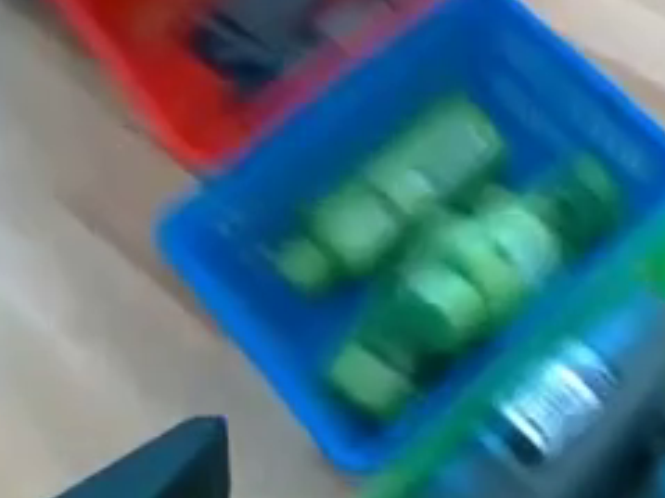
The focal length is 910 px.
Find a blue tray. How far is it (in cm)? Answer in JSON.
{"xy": [477, 48], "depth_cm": 34.7}
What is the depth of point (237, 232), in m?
0.33
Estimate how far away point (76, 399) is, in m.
0.36
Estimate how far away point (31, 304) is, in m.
0.37
